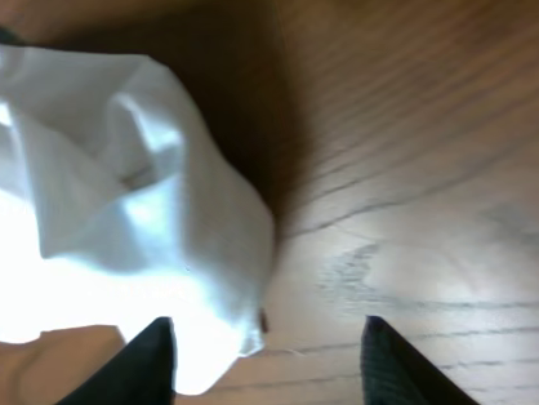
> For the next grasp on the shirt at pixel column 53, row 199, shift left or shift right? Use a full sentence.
Compared with the jaws, the shirt at pixel column 53, row 199 is off to the left.
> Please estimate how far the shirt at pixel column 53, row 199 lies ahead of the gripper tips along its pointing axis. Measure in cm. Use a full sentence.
Along the gripper's pointing direction, the shirt at pixel column 53, row 199 lies ahead of the fingertips by 5.6 cm.
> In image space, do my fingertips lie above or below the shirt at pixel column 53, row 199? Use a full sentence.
The fingertips appear below the shirt at pixel column 53, row 199 in the picture.
